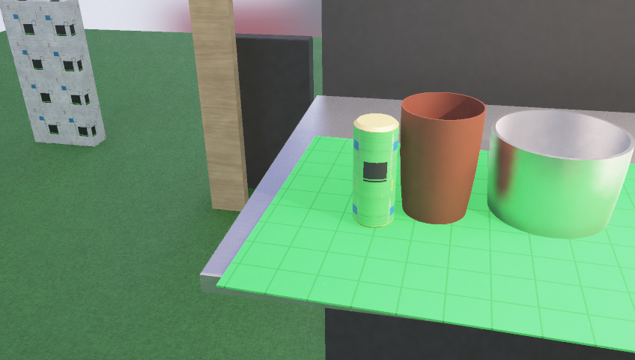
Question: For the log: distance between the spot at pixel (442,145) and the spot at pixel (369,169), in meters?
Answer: 0.088 meters

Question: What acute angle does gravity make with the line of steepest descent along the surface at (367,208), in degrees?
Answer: 0°

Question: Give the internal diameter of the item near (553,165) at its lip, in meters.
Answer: 0.154 meters

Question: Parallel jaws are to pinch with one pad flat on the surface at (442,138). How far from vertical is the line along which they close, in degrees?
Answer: 89°

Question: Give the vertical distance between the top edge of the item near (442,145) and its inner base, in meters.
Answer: 0.137 meters

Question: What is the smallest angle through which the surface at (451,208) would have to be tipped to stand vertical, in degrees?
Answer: 6°

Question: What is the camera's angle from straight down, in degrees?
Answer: 63°

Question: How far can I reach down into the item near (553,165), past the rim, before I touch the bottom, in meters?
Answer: 0.103 meters

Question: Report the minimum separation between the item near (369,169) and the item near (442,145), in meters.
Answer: 0.010 meters

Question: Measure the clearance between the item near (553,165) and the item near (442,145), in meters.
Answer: 0.016 meters

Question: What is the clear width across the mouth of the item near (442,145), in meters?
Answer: 0.097 meters

